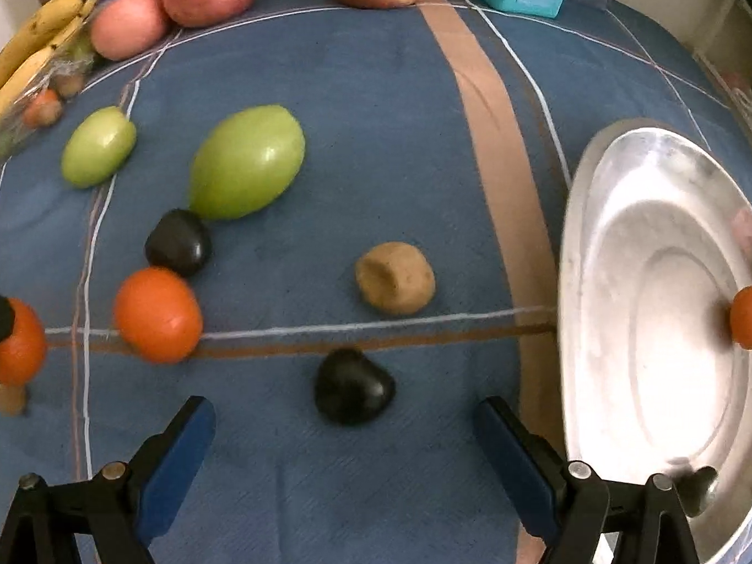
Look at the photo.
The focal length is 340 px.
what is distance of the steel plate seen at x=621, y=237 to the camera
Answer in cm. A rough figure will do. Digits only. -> 12
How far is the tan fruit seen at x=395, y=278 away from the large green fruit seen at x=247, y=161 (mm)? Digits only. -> 67
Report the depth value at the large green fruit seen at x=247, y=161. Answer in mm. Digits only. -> 111
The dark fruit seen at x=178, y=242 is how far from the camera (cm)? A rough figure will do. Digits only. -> 12
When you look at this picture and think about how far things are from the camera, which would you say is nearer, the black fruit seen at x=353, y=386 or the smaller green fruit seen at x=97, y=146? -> black fruit
